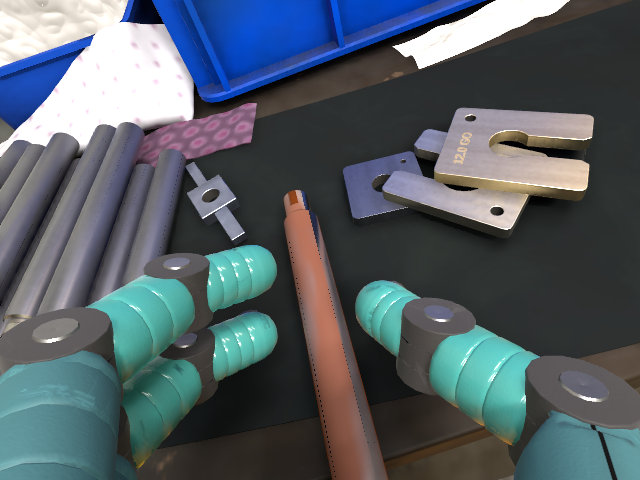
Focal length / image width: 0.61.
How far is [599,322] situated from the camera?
13.7cm

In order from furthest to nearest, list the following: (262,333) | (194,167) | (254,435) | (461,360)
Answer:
1. (194,167)
2. (254,435)
3. (262,333)
4. (461,360)

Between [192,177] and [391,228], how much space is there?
122 millimetres

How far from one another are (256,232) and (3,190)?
0.501 ft

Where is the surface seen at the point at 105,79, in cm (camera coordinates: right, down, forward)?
(-14.5, -10.9, 26.9)

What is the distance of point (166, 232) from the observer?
20.4 centimetres

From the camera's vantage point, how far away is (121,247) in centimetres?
19.6

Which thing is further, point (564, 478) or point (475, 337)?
point (475, 337)

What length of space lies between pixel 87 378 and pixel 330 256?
127mm

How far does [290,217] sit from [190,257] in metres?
0.08

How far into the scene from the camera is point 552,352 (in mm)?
135

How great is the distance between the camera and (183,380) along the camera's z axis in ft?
0.33

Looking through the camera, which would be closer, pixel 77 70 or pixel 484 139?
pixel 484 139

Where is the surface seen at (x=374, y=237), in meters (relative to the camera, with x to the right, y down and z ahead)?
(0.025, -0.001, 0.182)

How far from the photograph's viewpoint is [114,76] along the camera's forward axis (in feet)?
0.87

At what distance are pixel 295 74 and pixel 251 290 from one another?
22.4cm

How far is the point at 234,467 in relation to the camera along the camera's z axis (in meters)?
0.14

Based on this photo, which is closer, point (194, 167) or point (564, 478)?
point (564, 478)

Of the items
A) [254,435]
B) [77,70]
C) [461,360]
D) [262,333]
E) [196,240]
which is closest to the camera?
[461,360]

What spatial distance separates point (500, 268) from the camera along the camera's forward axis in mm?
158

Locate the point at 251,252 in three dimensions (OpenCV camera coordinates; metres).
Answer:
(-0.020, 0.004, 0.113)

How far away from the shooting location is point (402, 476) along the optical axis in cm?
63.1

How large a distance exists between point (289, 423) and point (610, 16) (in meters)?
0.29
